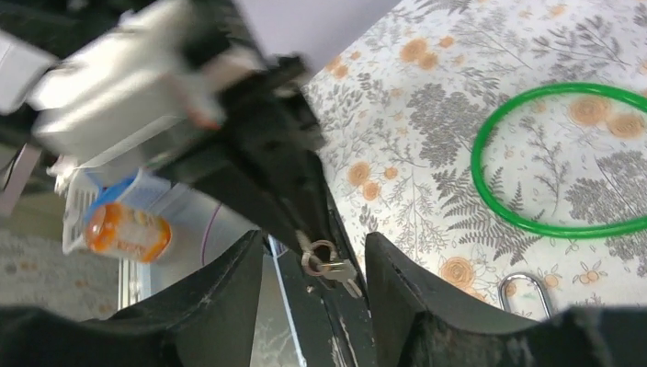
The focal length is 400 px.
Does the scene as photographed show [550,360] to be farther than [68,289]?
No

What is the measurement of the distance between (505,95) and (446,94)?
0.082 m

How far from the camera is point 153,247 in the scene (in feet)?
2.711

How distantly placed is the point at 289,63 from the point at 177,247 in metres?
0.757

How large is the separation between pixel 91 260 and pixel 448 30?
2350 millimetres

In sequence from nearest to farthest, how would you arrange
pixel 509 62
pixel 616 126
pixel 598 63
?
pixel 616 126 → pixel 598 63 → pixel 509 62

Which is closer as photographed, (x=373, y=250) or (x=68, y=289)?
(x=373, y=250)

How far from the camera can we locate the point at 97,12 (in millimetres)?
194

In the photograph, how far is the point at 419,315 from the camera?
2.78 inches

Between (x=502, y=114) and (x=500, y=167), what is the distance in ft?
0.235

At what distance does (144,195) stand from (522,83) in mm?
775

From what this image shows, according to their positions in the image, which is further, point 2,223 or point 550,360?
point 2,223

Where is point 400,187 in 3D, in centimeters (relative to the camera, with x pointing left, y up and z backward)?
(-10.8, -0.5, -56.3)

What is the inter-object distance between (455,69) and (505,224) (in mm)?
247

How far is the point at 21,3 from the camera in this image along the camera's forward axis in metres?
0.182

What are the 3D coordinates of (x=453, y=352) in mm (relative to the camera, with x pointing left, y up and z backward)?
(-16, -21, -50)

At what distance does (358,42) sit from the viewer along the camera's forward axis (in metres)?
0.732

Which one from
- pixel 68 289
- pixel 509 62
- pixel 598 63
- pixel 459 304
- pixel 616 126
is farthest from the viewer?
pixel 68 289

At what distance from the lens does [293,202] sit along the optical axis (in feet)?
0.640

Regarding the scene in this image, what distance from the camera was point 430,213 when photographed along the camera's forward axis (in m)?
0.521

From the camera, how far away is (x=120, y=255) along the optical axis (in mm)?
797

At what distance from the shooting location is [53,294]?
1.996 meters

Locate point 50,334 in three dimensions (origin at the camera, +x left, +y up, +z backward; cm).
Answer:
(2.4, -1.3, -3.4)
